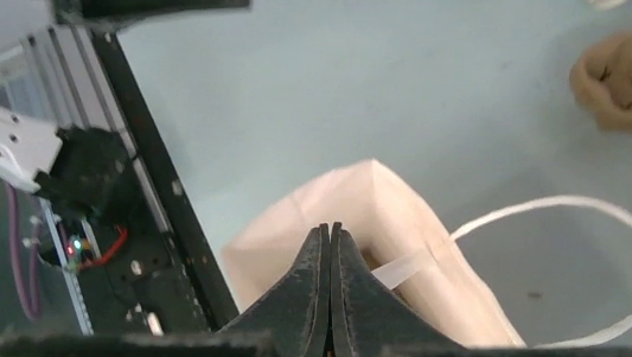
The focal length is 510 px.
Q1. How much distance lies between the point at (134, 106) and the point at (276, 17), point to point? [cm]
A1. 22.8

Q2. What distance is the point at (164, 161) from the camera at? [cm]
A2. 65.0

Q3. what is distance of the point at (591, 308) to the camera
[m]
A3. 0.529

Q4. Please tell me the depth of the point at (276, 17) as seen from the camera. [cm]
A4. 71.6

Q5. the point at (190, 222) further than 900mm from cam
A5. No.

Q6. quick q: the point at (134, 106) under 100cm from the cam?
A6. Yes.

